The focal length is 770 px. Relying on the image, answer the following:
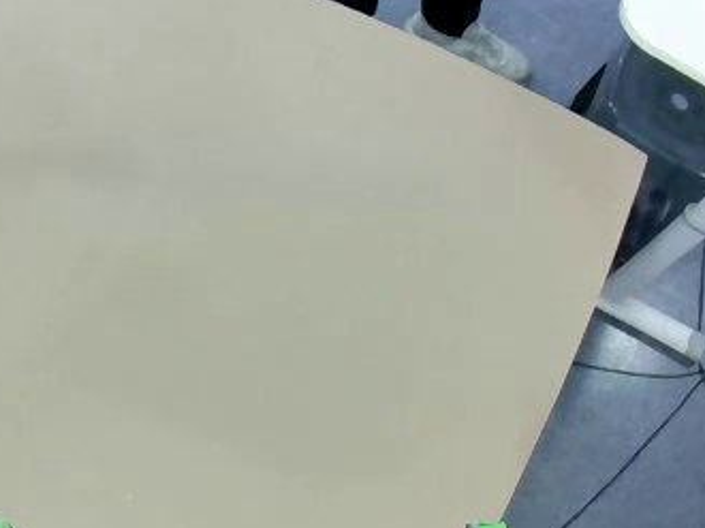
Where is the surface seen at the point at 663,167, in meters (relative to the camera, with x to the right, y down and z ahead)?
(0.568, -0.178, 1.329)

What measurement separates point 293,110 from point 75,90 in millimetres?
211

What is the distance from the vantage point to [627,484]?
151.8 centimetres

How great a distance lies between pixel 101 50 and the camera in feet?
2.346

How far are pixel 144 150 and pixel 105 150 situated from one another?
0.036 m

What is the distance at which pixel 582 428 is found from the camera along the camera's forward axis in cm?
155.1

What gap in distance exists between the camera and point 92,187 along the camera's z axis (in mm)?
666

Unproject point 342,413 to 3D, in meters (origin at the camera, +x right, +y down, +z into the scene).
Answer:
(-0.007, 0.121, 0.621)

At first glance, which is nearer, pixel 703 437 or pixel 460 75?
pixel 460 75

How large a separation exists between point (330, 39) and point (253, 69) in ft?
0.271

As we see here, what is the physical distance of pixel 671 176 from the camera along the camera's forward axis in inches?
52.77

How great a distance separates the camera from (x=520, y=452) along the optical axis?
2.042ft

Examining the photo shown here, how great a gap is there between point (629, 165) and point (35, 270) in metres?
0.565

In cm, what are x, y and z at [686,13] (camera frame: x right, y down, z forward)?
(39.0, -28.8, 80.7)

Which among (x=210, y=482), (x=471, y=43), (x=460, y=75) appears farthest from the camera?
(x=471, y=43)

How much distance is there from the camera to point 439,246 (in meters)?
0.676

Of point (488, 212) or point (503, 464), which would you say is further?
point (488, 212)

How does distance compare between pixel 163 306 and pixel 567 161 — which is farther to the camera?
pixel 567 161

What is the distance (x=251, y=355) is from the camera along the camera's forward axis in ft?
2.065

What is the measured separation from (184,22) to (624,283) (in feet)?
3.557

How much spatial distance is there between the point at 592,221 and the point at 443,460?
263mm

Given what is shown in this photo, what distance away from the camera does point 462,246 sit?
0.678m

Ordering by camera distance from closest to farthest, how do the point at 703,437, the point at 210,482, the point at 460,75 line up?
the point at 210,482 < the point at 460,75 < the point at 703,437
